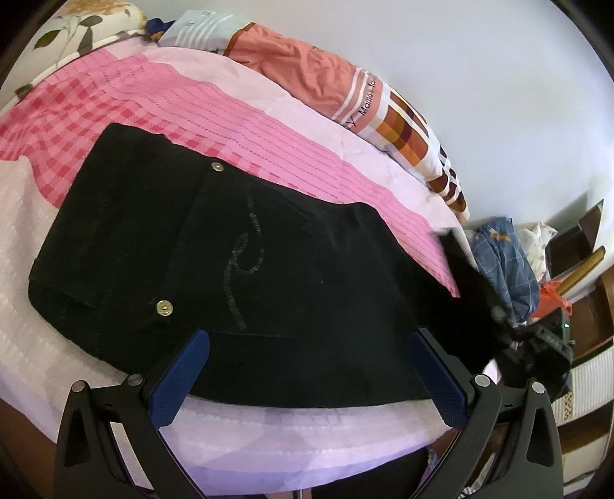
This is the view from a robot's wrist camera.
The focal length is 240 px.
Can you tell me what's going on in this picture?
A dark garment is spread out on a bed with a striped and checked sheet, with gripper fingers in the foreground and a cluttered area off to the right.

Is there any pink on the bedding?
Yes, there is.

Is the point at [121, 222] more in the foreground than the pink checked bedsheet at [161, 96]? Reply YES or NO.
YES

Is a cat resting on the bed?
No, there is no cat on the bed.

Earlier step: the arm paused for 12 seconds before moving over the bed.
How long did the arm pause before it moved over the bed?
It paused for 12 seconds.

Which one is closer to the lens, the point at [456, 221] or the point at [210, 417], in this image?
the point at [210, 417]

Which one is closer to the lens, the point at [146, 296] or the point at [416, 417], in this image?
the point at [146, 296]

